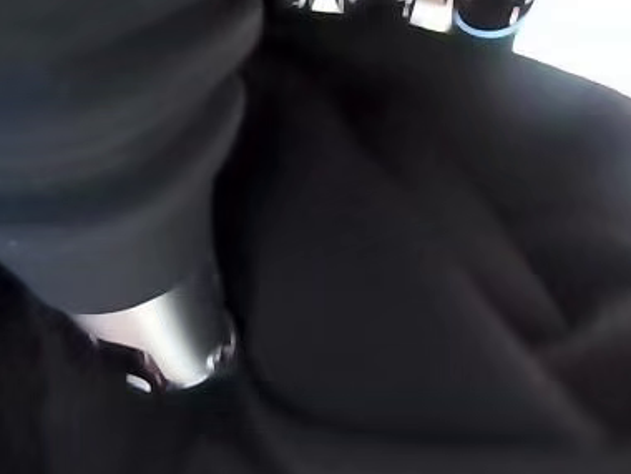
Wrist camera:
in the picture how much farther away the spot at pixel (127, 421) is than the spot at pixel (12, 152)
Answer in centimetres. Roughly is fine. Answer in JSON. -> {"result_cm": 5}
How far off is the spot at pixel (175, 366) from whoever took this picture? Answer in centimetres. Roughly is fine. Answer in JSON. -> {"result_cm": 9}
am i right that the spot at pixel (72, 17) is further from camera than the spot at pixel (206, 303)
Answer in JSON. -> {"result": false}
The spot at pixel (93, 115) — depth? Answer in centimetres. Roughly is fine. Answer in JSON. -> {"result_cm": 5}
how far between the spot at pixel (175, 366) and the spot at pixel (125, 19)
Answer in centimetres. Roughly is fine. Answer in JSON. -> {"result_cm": 6}
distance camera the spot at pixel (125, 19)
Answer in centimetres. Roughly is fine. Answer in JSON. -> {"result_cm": 5}
